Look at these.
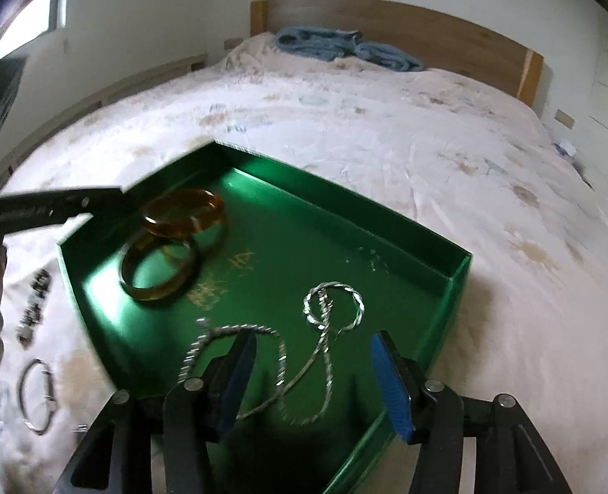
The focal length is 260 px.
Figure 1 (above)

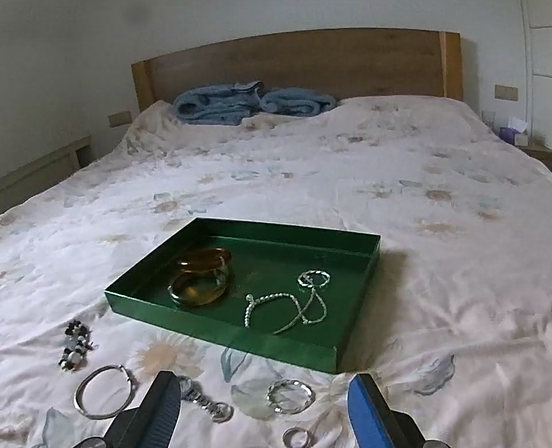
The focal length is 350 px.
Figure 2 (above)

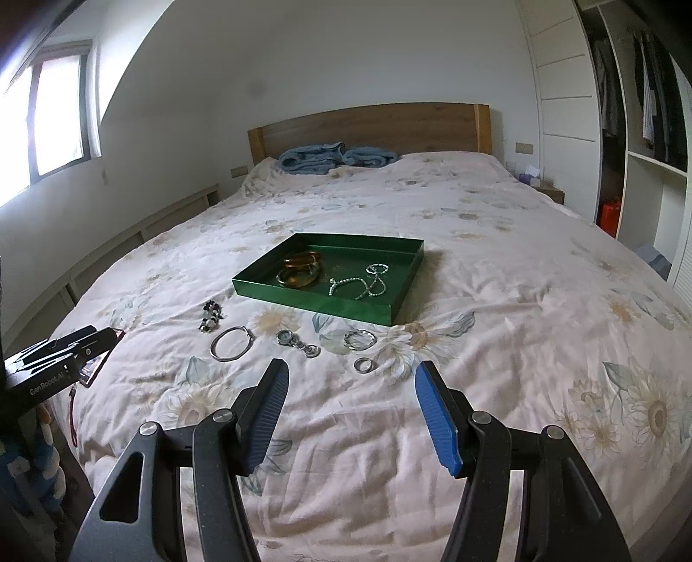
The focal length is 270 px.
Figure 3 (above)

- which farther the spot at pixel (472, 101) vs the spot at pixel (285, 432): spot at pixel (472, 101)
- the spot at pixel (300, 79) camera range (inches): 59.7
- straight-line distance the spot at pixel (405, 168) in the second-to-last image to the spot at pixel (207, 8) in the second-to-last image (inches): 62.4
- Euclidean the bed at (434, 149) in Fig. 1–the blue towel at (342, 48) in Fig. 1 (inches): 40.0
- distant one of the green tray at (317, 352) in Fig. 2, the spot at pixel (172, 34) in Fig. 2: spot at pixel (172, 34) in Fig. 2
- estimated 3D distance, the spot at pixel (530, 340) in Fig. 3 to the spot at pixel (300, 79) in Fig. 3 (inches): 86.1
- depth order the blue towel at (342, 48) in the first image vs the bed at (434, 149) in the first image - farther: blue towel
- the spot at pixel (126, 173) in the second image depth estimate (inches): 45.3
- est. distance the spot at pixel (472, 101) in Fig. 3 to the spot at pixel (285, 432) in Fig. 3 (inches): 85.5
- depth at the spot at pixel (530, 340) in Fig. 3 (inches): 10.8
